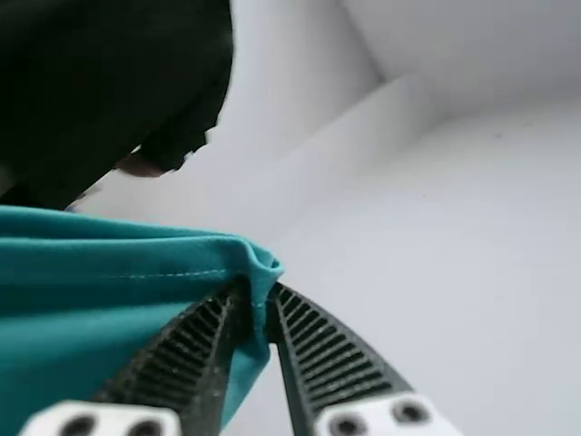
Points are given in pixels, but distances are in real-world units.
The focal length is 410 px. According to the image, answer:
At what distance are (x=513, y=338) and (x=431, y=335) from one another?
0.348 ft

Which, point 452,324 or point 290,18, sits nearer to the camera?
point 452,324

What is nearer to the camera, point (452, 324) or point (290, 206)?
point (452, 324)

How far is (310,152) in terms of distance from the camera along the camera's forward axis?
51.60 inches

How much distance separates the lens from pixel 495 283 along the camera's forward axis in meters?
0.592

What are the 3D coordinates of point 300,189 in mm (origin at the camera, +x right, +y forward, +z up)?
(46, 1289, 70)

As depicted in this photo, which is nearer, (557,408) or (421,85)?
(557,408)

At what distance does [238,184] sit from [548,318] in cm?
96.3

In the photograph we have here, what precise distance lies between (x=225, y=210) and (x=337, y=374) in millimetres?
1219

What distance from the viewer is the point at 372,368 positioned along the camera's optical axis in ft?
0.290

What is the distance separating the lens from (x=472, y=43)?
1.105 meters

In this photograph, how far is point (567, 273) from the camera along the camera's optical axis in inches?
21.12

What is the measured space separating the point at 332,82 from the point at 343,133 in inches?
7.68

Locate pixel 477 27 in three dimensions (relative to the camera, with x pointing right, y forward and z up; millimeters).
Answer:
(493, 1065, 473)

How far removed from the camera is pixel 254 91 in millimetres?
1328

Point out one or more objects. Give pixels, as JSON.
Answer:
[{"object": "teal shirt", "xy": [92, 301]}]

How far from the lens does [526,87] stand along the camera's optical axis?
106.2 centimetres

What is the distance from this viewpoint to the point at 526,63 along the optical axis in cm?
102.3
